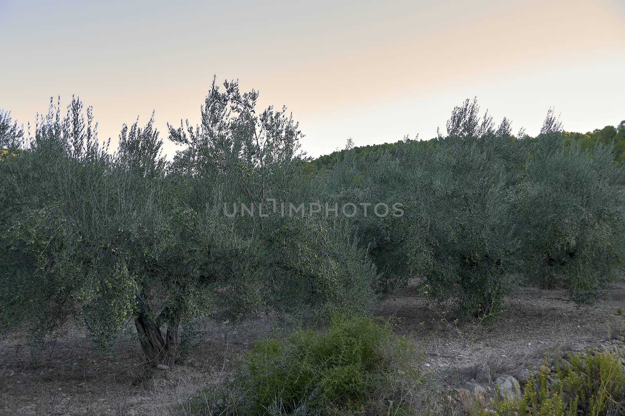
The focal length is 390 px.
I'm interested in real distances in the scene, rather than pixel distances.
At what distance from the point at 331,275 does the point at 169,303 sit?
330 centimetres

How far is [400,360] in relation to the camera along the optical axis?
199 inches

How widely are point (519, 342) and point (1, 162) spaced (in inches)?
525

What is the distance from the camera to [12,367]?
9367 mm

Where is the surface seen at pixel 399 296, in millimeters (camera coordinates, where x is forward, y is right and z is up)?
(15430, 3445, -3515)

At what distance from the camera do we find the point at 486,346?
10.8m

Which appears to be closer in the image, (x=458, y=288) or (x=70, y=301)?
(x=70, y=301)

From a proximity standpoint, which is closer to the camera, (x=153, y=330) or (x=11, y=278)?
(x=11, y=278)

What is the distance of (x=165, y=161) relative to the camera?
9.10 meters

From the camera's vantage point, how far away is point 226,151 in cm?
838

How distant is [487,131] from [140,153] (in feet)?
47.3

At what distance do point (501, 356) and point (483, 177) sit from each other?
16.3 feet

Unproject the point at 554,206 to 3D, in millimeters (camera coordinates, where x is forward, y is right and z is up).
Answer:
(11594, 7219, 58)

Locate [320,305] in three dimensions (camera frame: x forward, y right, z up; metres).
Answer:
(9.34, 0.19, -2.34)

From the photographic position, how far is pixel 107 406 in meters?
7.07

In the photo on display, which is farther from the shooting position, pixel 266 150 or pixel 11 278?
pixel 266 150

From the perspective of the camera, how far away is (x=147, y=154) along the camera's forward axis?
916cm

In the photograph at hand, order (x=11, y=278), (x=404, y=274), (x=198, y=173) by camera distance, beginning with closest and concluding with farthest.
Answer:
(x=11, y=278) < (x=198, y=173) < (x=404, y=274)

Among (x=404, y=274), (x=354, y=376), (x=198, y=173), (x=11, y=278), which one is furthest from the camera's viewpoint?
(x=404, y=274)

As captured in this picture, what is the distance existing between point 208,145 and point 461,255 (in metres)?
8.12

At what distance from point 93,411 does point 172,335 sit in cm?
233

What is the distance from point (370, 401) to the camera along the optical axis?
15.6 feet

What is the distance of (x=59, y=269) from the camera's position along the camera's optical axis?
589 centimetres
